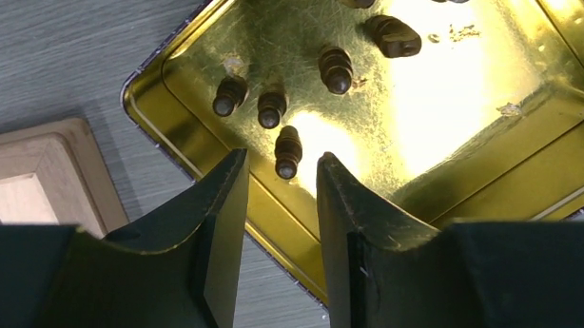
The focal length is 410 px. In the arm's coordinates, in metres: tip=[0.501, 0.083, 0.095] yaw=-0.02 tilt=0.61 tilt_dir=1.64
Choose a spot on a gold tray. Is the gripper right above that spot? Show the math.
Gold tray: at (496, 127)
Where the gripper would land: (289, 110)
Gap right in the image ≈ 0.110 m
Gap up in the image ≈ -0.010 m
Image right, in the arm's axes = (cos(yaw), sin(yaw)) = (cos(-0.02), sin(-0.02)) = (1.000, -0.020)
Image up, in the arm's axes = (-sin(yaw), cos(yaw)) = (0.020, 1.000)
Move = gap right * image right + gap up * image up = 0.110 * (1.000, -0.020) + (-0.010) * (0.020, 1.000) = (0.110, -0.012) m
Target = tip + move = (0.501, 0.083) + (0.110, -0.012) = (0.611, 0.071) m
Distance to move = sqrt(0.110^2 + (-0.012)^2) = 0.111 m
Lined up (within 0.02 m)? 0.111 >= 0.02, so no
